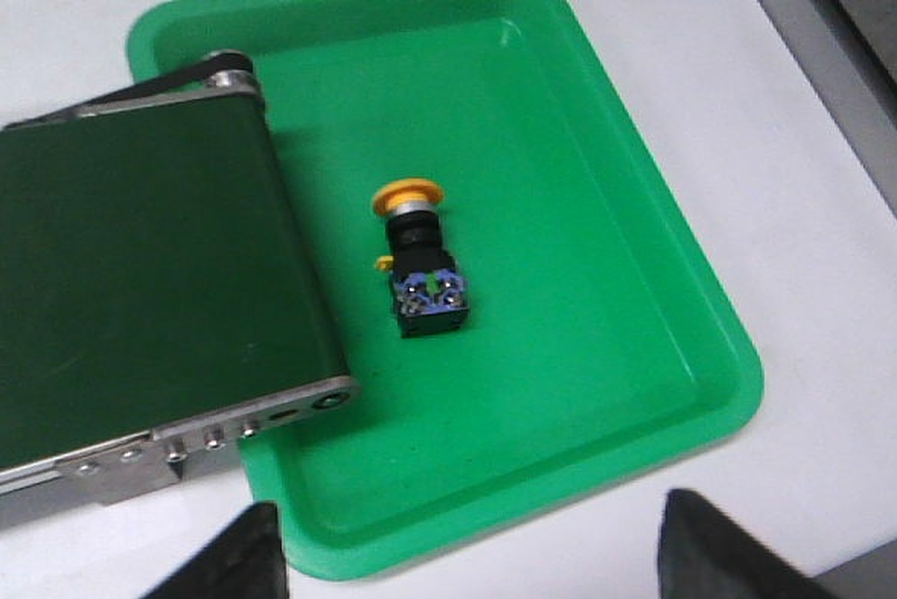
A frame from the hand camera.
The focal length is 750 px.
Q1. How much left-right adjustment before the fingers are lined up with the button at x=419, y=259?
A: right by 29 millimetres
B: left by 29 millimetres
A1. B: left by 29 millimetres

Q2. Is the green tray at x=655, y=326 located on the left relative to the gripper in this image?
A: Yes
B: No
A2. B: No

Q3. How far ahead of the fingertips is the button at x=419, y=259, measured along the gripper's pointing direction?
A: 944 millimetres
B: 505 millimetres
C: 270 millimetres
A3. C: 270 millimetres

